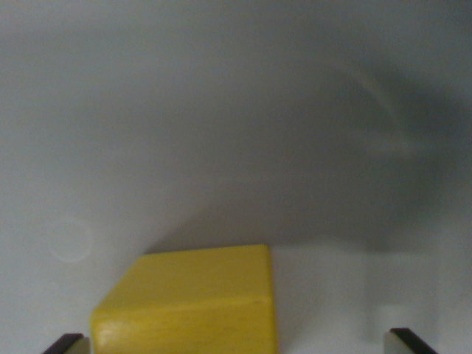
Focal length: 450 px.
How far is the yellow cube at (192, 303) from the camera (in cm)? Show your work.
Real span ≈ 4.3 cm
Endpoints: (93, 311), (273, 298)
Span in the image = √((273 - 93)² + (311 - 298)²) = 180 px
Distance = focal length × real span / span in the image = 450 × 4.3 / 180 = 10.8 cm
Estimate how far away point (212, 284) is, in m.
0.116
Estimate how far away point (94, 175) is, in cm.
14.4
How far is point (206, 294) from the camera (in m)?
0.110
